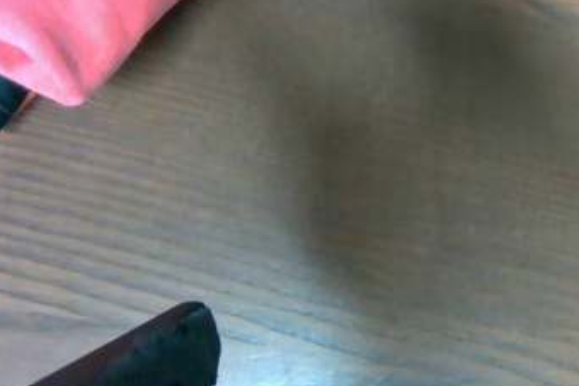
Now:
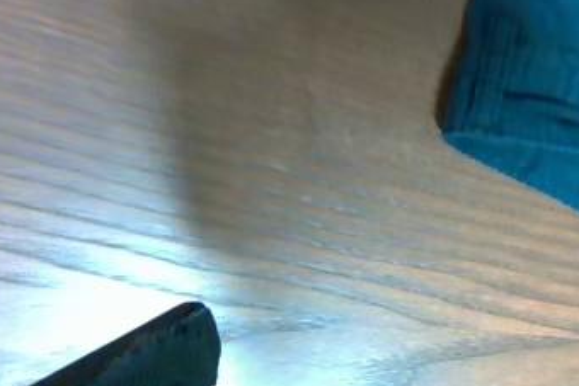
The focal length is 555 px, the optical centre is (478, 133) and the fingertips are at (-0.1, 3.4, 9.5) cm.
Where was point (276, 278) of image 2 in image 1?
[421, 343]
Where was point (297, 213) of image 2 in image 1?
[434, 289]
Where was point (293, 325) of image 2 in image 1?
[434, 383]
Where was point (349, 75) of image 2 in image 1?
[472, 180]
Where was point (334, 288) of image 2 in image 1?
[466, 352]
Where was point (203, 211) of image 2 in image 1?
[364, 289]
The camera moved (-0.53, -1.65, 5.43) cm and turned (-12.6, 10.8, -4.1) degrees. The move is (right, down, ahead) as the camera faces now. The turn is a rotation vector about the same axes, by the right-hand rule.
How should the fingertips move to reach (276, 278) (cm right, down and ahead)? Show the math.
Match in image 1: (421, 343)
Lens distortion: small
Without the rotation = (421, 343) rotated by (12.6, -10.8, 4.1) degrees = (307, 209)
Shift in y = 209 - 278 = -69 px
Pixels from centre = 209 - 133 = 76 px
Depth = (focal length * move down - pixels from centre * move ahead) / shift = (555 * (-1.65) - 76 * 5.43) / (-69) = (-915.75 - 412.68) / (-69) = -1328.43 / (-69) = 19.3 cm
Right of the camera = (x - centre x) * depth / focal length = (276 - 478) * 19.3 / 555 = -7.0 cm
Down from the camera = (y - centre y) * depth / focal length = (278 - 133) * 19.3 / 555 = 5.0 cm
From the fingertips = (right, down, depth) - fingertips = (-7.0, 5.0, 19.3) - (-0.1, 3.4, 9.5) = (-6.9, 1.6, 9.8) cm
If I closed now, would that point be between the fingertips? no
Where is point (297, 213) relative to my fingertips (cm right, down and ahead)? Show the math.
Match in image 1: (434, 289)
Lens distortion: small
Without the rotation = (434, 289) rotated by (12.6, -10.8, 4.1) degrees = (322, 159)
Shift in y = 159 - 213 = -54 px
Pixels from centre = 159 - 133 = 26 px
Depth = (focal length * move down - pixels from centre * move ahead) / shift = (555 * (-1.65) - 26 * 5.43) / (-54) = (-915.75 - 141.18) / (-54) = -1056.93 / (-54) = 19.6 cm
Right of the camera = (x - centre x) * depth / focal length = (297 - 478) * 19.6 / 555 = -6.4 cm
Down from the camera = (y - centre y) * depth / focal length = (213 - 133) * 19.6 / 555 = 2.8 cm
From the fingertips = (right, down, depth) - fingertips = (-6.4, 2.8, 19.6) - (-0.1, 3.4, 9.5) = (-6.3, -0.6, 10.1) cm
If I closed now, would that point be between the fingertips? no
